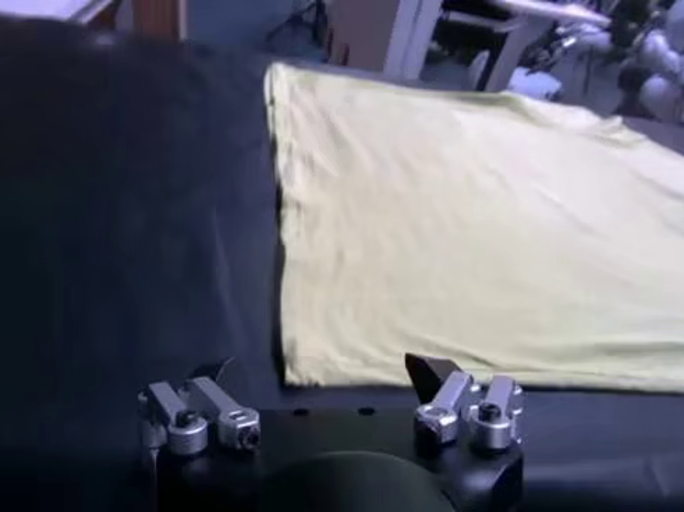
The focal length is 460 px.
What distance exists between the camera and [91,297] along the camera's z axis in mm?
283

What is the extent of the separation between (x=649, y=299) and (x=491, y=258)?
0.120 meters

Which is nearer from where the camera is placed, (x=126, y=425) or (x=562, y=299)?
(x=126, y=425)

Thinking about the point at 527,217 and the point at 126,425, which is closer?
the point at 126,425

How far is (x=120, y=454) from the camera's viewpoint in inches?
8.24

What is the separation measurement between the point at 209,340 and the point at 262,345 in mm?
32

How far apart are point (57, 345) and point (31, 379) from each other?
0.078 feet

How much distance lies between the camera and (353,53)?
60.36 inches

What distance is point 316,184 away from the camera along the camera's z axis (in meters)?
0.412

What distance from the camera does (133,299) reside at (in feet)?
0.941

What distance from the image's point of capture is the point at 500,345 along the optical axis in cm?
30.4

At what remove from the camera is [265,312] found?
0.968ft

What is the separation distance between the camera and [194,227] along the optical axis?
1.157 feet

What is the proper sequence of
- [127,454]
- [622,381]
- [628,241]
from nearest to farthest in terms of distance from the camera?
[127,454] → [622,381] → [628,241]

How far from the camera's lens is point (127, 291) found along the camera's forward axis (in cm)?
29.2

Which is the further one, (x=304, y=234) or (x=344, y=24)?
(x=344, y=24)

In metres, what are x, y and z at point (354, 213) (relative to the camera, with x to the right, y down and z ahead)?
(0.010, -0.036, 0.389)

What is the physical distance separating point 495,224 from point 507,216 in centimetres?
2.2

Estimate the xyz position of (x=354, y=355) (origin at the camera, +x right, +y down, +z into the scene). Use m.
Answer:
(0.007, 0.059, 0.274)

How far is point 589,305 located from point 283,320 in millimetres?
227

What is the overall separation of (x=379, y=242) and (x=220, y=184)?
15.1 centimetres

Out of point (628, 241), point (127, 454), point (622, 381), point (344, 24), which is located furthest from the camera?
point (344, 24)

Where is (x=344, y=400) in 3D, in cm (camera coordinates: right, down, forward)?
(0.1, 7.9, 25.3)
